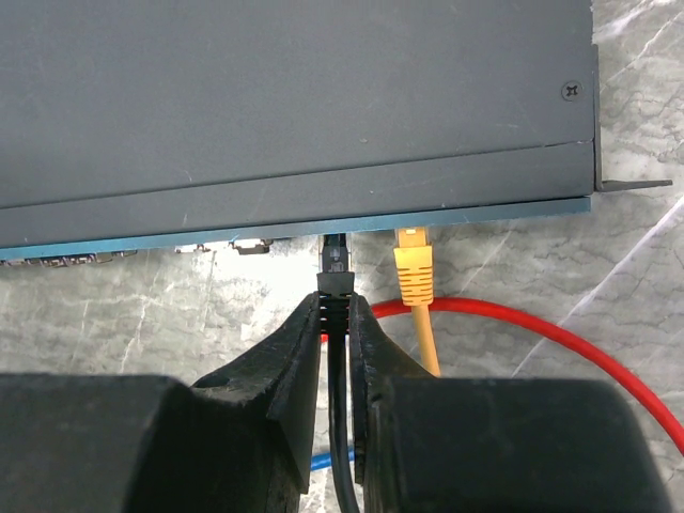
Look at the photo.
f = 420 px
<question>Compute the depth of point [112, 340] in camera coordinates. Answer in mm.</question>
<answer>218 millimetres.</answer>
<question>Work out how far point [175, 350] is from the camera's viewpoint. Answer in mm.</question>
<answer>211 millimetres.</answer>
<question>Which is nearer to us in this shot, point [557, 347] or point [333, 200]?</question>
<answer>Point [333, 200].</answer>
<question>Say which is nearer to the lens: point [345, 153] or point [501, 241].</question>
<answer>Point [345, 153].</answer>
